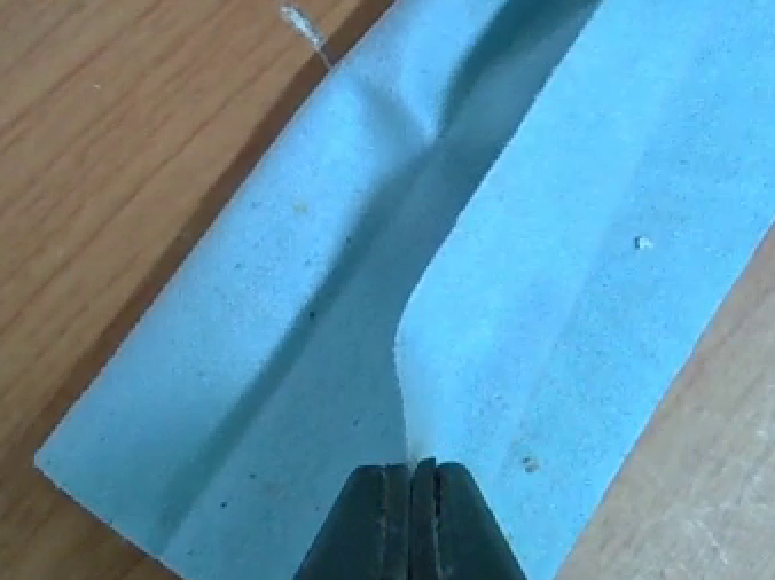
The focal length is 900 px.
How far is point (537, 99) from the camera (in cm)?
12.7
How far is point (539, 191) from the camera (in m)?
0.13
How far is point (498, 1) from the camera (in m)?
0.13
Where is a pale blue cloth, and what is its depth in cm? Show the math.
Location: (475, 260)
Opposite edges: (326, 79), (687, 355)
Span in the image = √((687 − 326)² + (355 − 79)²) = 454 px
Actual span ≈ 6.7 cm
Depth = focal length × actual span ÷ span in the image = 900 × 6.7 ÷ 454 = 13.3 cm
